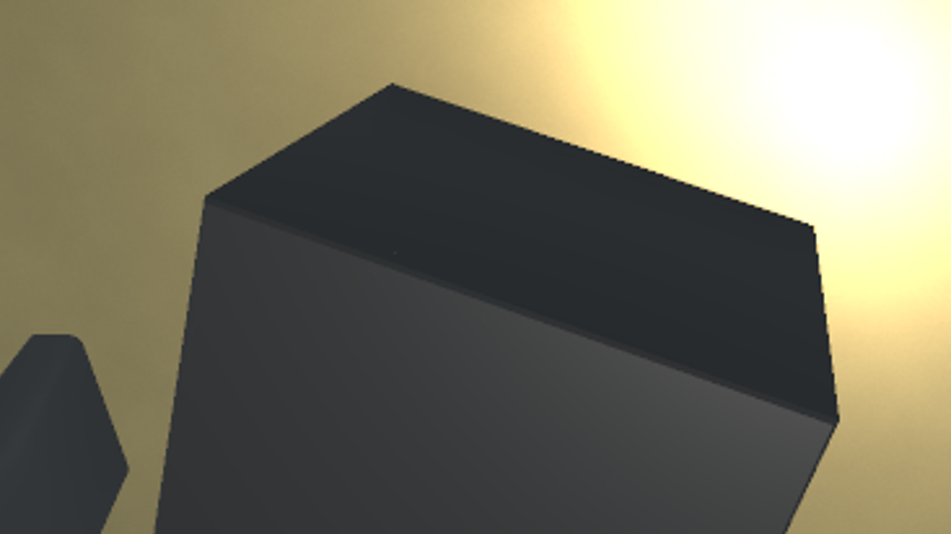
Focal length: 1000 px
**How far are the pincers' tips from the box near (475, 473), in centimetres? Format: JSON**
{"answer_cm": 6.7}

